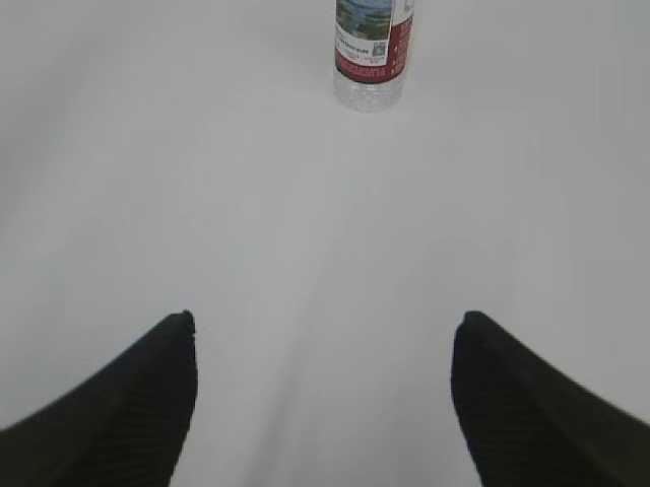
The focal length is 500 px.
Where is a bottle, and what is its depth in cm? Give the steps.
Location: (373, 27)
Edge pixels: (335, 55), (407, 56)
Span in the image = √((407 − 335)² + (56 − 55)²) = 72 px
Physical span ≈ 5.9 cm
Distance from the camera = focal length × physical span / span in the image = 500 × 5.9 / 72 = 41.0 cm
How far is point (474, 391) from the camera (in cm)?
10.5
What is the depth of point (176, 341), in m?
0.103
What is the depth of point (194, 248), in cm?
37.5
